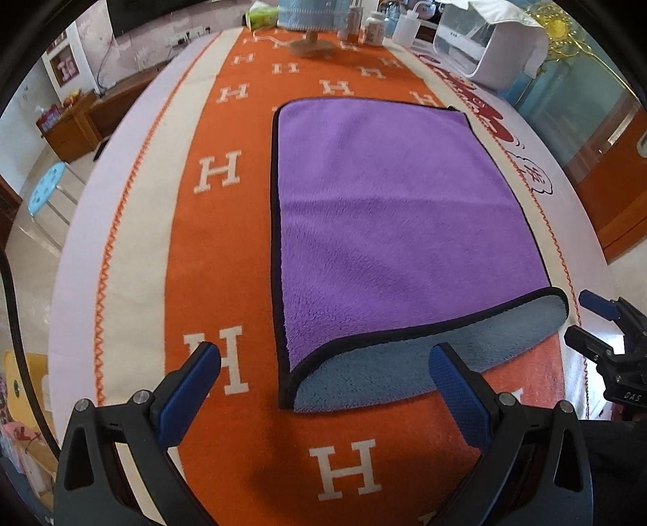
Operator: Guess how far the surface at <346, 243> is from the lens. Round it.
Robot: About 19 centimeters
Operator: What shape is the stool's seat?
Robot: The stool's seat is round.
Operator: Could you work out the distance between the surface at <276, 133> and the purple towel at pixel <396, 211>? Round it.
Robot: About 15 centimeters
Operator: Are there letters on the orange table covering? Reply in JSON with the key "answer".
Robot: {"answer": "yes"}
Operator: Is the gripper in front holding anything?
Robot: No, its jaws are open and hold nothing.
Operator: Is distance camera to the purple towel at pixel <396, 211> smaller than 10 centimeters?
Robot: No
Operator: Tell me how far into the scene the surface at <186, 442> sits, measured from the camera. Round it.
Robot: About 13 centimeters
